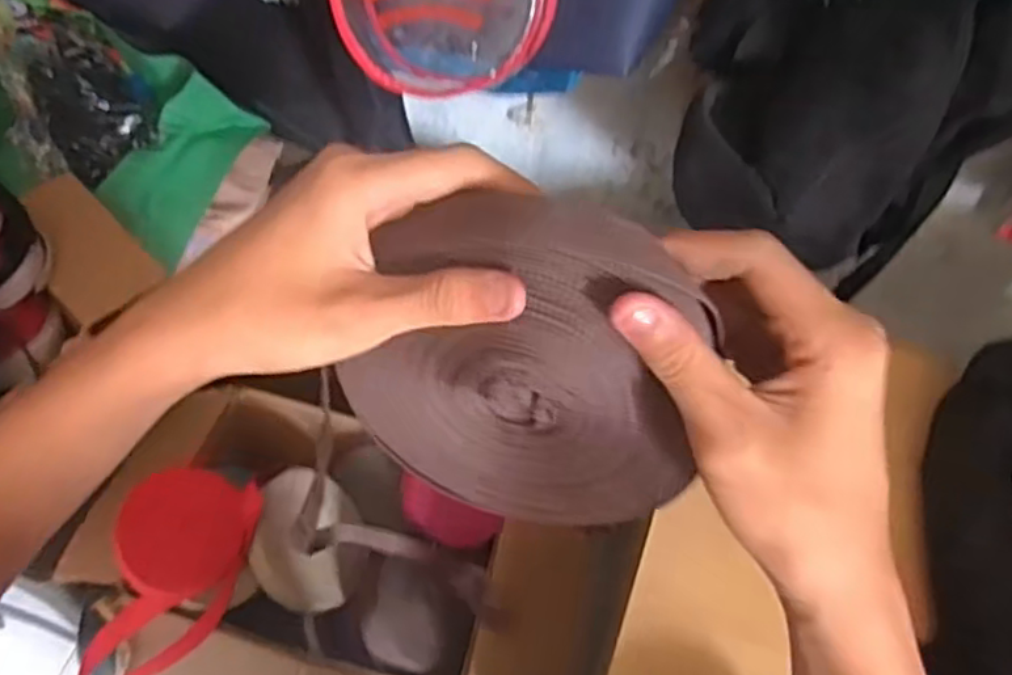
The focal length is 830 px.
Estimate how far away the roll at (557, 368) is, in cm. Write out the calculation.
Opposite edges: (372, 349), (717, 347)
True size ~ 12.8 cm
Size in the image = sqrt((717 - 372)**2 + (349 - 347)**2) = 345 px
Depth = focal length * true size / size in the image = 830 * 12.8 / 345 = 30.8 cm
